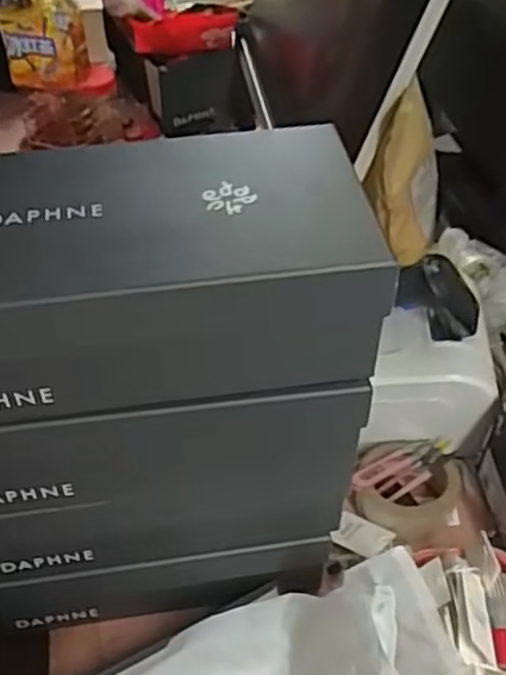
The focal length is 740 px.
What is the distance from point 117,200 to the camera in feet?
1.51

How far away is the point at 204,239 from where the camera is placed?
1.460ft

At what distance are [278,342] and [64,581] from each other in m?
0.30

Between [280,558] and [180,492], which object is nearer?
[180,492]

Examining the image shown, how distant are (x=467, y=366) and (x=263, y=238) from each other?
358 mm

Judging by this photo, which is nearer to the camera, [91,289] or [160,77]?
[91,289]

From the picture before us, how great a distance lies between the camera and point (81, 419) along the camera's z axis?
1.534 feet

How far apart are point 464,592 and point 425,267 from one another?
30.4 cm

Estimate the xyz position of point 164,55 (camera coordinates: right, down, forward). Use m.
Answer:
(-0.134, -0.420, 1.191)

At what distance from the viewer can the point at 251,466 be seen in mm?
523

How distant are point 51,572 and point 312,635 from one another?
0.22 meters

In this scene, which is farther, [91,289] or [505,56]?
[505,56]

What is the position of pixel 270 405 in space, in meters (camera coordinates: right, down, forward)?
(0.012, 0.046, 0.481)

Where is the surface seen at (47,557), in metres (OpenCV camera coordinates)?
(-0.165, 0.177, 0.570)

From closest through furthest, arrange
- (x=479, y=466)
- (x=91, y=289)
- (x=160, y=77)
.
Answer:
(x=91, y=289), (x=479, y=466), (x=160, y=77)

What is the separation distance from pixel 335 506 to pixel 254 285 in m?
0.25

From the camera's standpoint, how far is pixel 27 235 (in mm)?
446

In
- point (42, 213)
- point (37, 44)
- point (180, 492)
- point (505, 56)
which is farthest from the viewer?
point (37, 44)

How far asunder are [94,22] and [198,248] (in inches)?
36.92

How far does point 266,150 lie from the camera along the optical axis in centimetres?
50.2

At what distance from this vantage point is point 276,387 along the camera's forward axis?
0.48 metres

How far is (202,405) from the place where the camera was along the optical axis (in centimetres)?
47.5

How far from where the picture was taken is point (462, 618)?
55.8 cm
